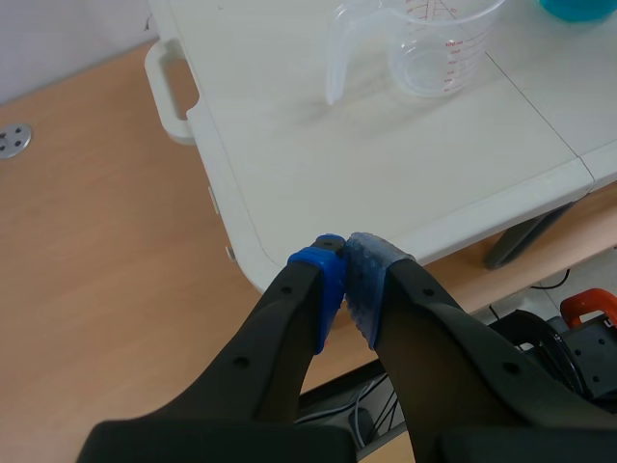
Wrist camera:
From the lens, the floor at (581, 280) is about 112 cm away.
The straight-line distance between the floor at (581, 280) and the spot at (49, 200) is 135 cm.
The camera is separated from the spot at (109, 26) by 69 cm.
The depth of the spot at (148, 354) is 50 cm.
